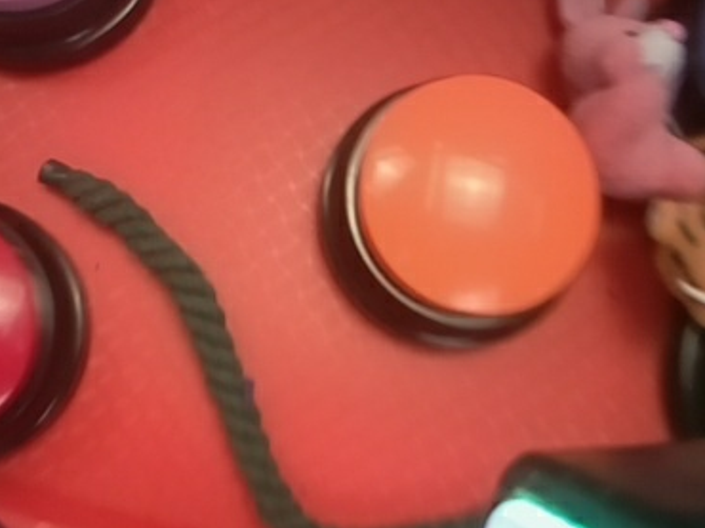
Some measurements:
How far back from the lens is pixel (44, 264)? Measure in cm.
18.1 centimetres
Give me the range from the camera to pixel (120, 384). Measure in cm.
19.6 centimetres
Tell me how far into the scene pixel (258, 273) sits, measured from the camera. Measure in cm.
21.1 centimetres
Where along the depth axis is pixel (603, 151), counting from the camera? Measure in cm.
20.2 centimetres
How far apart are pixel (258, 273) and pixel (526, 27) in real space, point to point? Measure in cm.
13.5 centimetres
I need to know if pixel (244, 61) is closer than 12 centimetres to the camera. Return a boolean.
false
